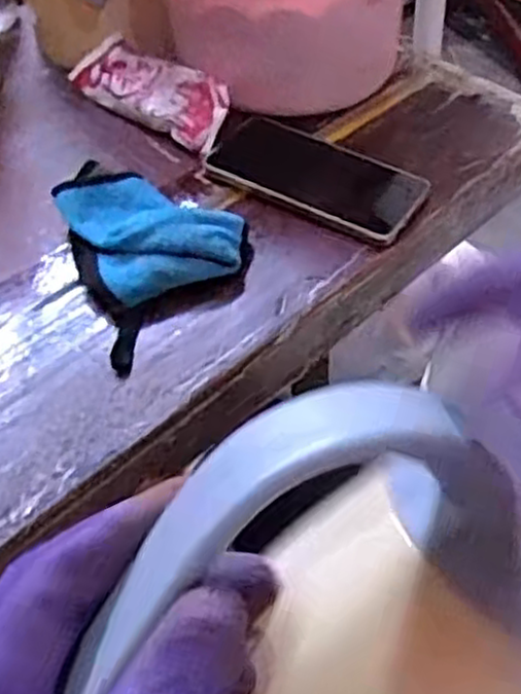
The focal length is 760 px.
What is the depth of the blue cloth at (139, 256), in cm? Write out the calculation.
Edges: (109, 355), (248, 232)
Actual size ~ 12.7 cm
Apparent size = sqrt((248 - 109)**2 + (355 - 232)**2) = 186 px
Depth = focal length * actual size / apparent size = 760 * 12.7 / 186 = 51.9 cm
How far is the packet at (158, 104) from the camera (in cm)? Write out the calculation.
Edges: (85, 56), (221, 126)
Actual size ~ 12.9 cm
Apparent size = sqrt((221 - 85)**2 + (126 - 56)**2) = 153 px
Depth = focal length * actual size / apparent size = 760 * 12.9 / 153 = 64.1 cm
